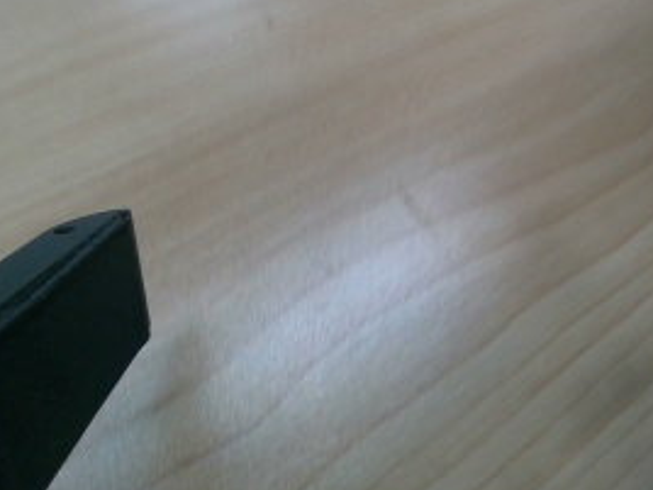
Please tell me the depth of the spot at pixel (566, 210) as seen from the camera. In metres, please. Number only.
0.132

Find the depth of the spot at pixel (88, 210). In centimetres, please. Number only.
13.1

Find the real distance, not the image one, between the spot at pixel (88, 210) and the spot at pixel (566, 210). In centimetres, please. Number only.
11.9

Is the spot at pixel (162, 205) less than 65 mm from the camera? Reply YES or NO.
NO

